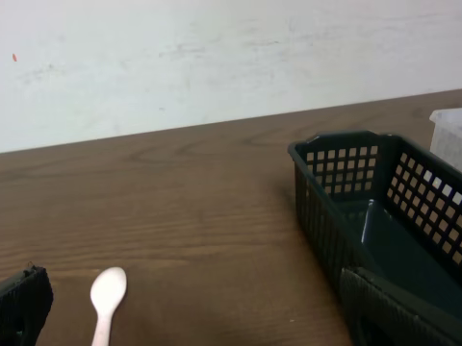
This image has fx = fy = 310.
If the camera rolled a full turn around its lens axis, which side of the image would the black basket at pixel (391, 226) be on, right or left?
right
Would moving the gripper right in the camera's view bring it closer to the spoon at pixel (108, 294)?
no
